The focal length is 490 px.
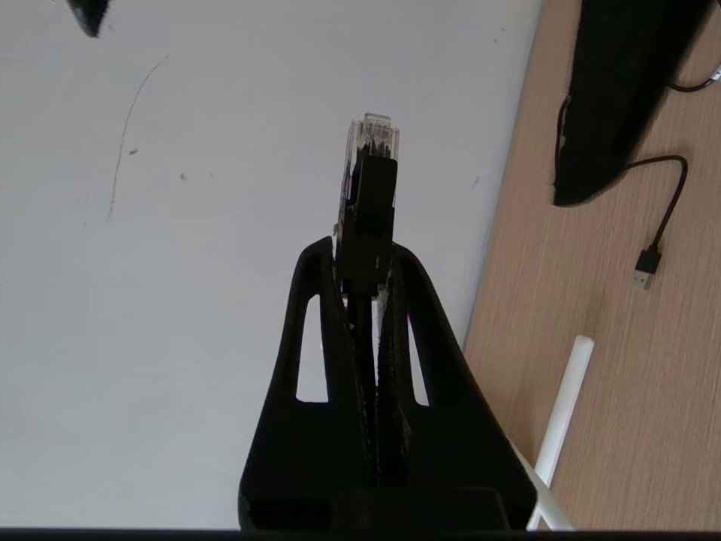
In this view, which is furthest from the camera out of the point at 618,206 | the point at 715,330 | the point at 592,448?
the point at 618,206

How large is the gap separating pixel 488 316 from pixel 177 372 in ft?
1.062

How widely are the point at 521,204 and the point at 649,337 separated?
0.209 m

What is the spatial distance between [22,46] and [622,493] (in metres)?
0.587

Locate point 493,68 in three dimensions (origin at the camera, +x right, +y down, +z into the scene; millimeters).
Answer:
(152, -234, 582)

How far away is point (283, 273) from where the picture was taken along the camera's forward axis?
473 mm

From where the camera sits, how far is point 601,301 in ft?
1.372

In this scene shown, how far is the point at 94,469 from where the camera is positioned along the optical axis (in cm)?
40.2

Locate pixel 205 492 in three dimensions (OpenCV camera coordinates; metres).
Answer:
(-0.144, 0.206, 0.438)

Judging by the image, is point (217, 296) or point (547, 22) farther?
point (547, 22)

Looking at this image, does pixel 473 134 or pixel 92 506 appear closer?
pixel 92 506

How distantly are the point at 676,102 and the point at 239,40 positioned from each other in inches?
15.02

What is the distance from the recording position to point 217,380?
0.445 metres

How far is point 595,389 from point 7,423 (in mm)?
479

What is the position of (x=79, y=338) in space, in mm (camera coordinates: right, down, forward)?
(-244, 59, 400)

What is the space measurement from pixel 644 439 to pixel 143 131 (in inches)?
18.44

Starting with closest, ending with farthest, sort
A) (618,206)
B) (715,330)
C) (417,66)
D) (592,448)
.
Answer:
1. (715,330)
2. (592,448)
3. (618,206)
4. (417,66)

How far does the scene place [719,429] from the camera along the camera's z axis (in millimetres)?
319

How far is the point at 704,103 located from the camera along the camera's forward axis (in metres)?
0.391

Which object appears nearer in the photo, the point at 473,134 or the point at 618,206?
the point at 618,206

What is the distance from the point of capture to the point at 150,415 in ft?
1.382

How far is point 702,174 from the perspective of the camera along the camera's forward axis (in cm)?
37.5

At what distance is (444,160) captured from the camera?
0.552 meters
